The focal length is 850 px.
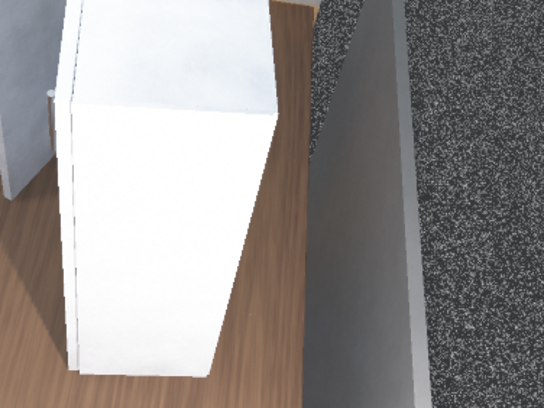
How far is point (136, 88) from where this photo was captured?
2.346 ft

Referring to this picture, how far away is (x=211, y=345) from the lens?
1089mm

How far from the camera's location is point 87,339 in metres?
1.056

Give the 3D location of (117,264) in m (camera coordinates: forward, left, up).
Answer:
(0.911, 0.167, -0.064)

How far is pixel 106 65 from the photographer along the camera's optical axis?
724 mm

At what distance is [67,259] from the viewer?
2.969ft

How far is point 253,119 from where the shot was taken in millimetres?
726

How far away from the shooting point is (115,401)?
44.43 inches

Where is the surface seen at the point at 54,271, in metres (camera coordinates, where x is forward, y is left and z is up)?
(1.220, 0.316, -0.097)

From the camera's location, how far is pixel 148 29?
758 mm

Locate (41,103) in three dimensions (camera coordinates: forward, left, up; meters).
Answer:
(1.200, 0.333, 0.145)

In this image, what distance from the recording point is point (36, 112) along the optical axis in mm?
1201
